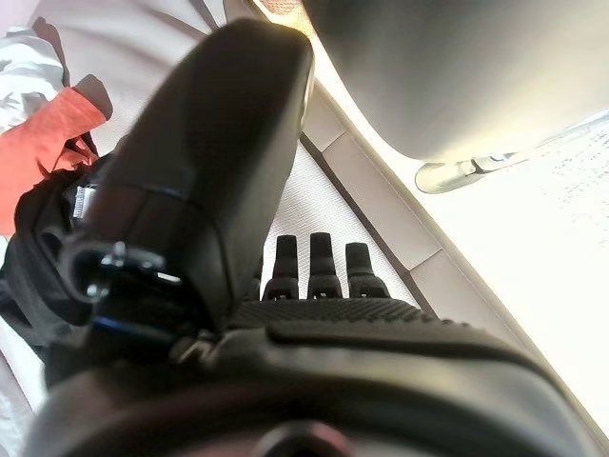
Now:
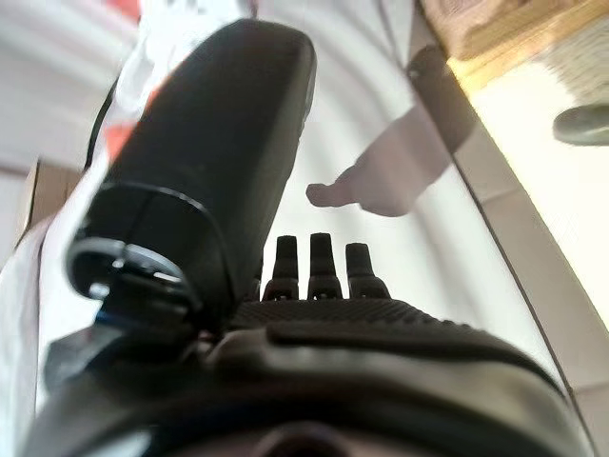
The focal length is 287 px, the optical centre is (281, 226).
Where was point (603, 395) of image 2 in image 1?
[434, 274]
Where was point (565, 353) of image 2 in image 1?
[400, 253]
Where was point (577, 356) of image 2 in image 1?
[409, 253]
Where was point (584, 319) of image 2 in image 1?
[410, 223]
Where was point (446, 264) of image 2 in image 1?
[292, 224]
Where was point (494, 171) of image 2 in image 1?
[324, 123]
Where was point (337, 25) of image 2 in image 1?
[142, 20]
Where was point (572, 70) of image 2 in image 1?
out of view
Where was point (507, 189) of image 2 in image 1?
[337, 136]
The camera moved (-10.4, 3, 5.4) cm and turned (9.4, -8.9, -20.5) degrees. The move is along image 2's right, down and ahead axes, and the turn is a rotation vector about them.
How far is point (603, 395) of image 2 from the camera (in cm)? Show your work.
Same point in image 1: (434, 274)
Lens distortion: too large to triangulate
Depth ≈ 26.9 cm
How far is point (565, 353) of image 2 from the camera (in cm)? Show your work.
Same point in image 1: (400, 253)
Lens distortion: small
With the camera's turn undone = (400, 253) rotated by (-9.4, 8.9, 20.5) degrees = (433, 359)
Disparity in x = 433 − 565 = -132 px
Pixels from centre = 433 − 281 = 152 px
Depth = (focal length × move right − pixels from centre × move ahead) / disparity = (287 × (-10.4) − 152 × 5.4) / (-132) = (-2984.8 − 820.8) / (-132) = -3805.6 / (-132) = 28.8 cm
